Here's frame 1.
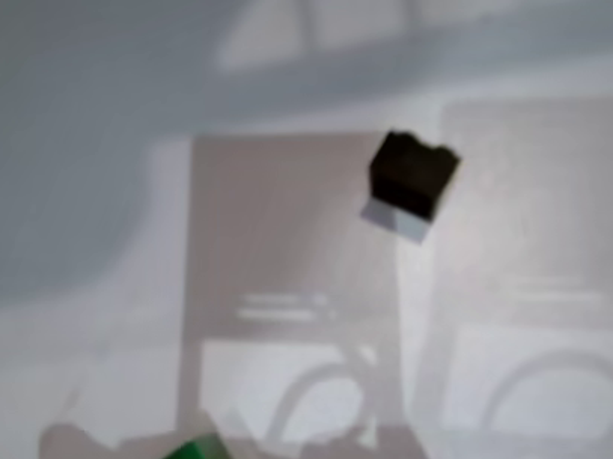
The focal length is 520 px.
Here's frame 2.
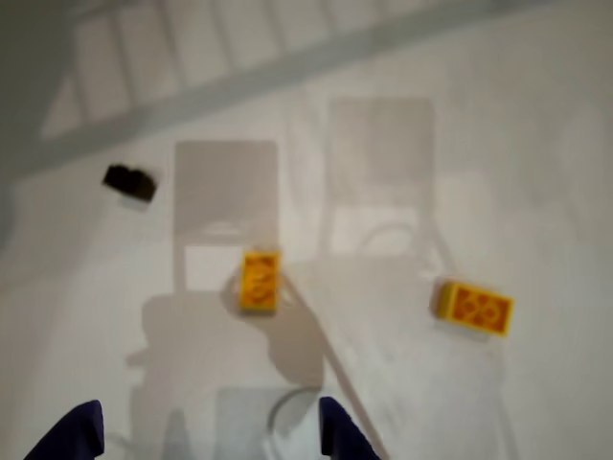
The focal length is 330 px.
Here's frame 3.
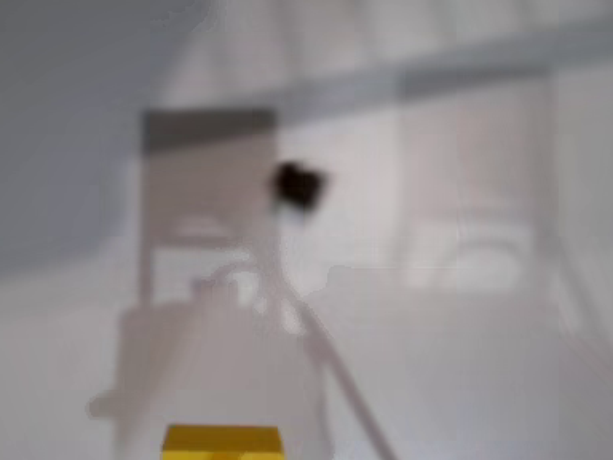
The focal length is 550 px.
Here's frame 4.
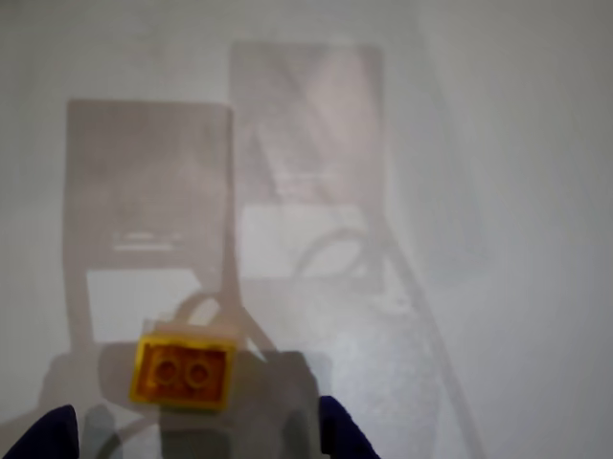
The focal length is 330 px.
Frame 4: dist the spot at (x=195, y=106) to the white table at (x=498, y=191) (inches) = 4.6
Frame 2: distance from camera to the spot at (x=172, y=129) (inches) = 7.3
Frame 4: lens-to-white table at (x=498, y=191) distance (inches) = 4.9
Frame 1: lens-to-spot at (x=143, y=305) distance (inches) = 5.8
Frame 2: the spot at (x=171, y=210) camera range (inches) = 7.1
